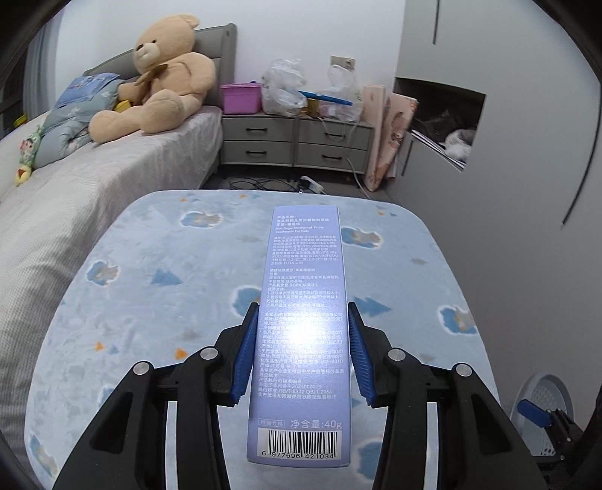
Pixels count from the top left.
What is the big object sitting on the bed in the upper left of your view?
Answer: A large teddy bear
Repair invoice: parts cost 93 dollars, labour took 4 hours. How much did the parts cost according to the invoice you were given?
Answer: The parts cost 93 dollars.
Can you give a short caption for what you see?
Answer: Robot gripper at work in a bedroom
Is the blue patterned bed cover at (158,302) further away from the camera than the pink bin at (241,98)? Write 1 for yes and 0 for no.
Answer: 0
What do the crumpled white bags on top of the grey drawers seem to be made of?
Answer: They seem to be made of thin plastic.
